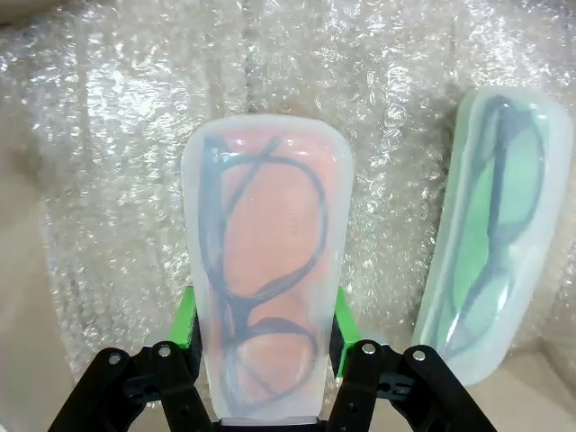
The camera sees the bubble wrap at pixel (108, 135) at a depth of 130 mm.
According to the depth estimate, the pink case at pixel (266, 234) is 118 mm from the camera.
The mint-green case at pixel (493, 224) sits 121 mm from the camera.
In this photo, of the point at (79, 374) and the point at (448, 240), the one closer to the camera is the point at (448, 240).
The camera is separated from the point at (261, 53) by 116 mm.
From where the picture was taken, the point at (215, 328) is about 125 mm away.
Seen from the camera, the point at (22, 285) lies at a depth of 133 mm.
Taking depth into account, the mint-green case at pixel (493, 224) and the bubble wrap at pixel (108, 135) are 175 mm apart.
